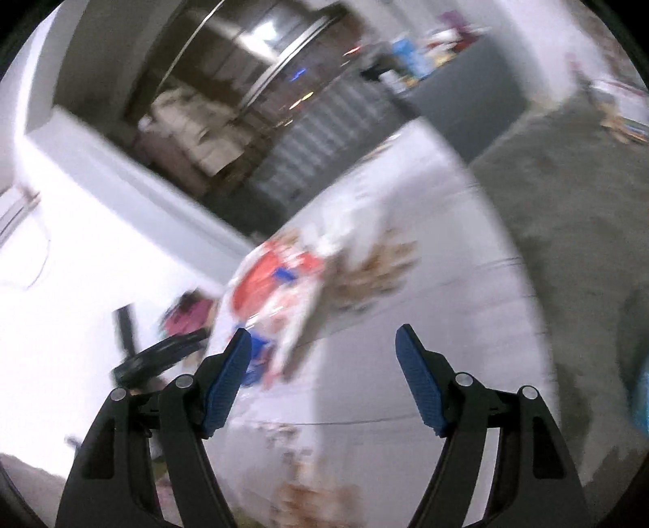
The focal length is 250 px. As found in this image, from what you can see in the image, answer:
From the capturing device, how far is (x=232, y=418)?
1.027ft

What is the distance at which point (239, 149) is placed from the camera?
5.832ft

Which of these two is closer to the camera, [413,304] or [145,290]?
[413,304]

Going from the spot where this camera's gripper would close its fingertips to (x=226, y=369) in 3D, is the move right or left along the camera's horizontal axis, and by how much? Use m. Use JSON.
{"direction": "left", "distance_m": 0.037}

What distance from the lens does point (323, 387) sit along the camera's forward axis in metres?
0.221

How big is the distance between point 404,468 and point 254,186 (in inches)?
109.14

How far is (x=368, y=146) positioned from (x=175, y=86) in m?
2.048

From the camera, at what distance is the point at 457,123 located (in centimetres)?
75.6

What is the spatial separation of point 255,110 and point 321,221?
2.209m

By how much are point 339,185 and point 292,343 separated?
29.6 centimetres

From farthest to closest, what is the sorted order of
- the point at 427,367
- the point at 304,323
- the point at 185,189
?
the point at 185,189, the point at 304,323, the point at 427,367

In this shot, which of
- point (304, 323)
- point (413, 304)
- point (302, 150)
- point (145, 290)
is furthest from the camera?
point (302, 150)

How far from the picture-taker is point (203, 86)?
6.153 feet

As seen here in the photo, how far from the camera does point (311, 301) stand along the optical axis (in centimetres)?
31.0

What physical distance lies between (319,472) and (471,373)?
0.148 m

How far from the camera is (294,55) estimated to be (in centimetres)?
161.1

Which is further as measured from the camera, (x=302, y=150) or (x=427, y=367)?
(x=302, y=150)

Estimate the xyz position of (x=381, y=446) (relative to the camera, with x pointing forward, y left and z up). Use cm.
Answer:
(14.1, -4.3, -12.6)

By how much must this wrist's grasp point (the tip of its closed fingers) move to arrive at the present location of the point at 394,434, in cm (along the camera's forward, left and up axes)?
(1.1, -5.0, -7.9)

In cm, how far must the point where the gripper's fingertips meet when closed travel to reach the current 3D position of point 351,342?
10.8

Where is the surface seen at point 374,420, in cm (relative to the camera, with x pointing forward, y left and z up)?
(16.0, -4.0, -11.4)

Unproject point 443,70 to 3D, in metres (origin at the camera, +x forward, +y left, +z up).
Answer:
(0.615, -0.446, 0.724)

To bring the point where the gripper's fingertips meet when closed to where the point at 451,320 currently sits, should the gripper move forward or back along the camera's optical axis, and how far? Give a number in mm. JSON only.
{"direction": "forward", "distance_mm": 31}

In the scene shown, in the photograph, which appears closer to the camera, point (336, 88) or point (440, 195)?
point (440, 195)

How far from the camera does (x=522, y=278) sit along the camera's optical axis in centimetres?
14.2

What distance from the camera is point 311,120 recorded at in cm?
207.9

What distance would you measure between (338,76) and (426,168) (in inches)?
85.22
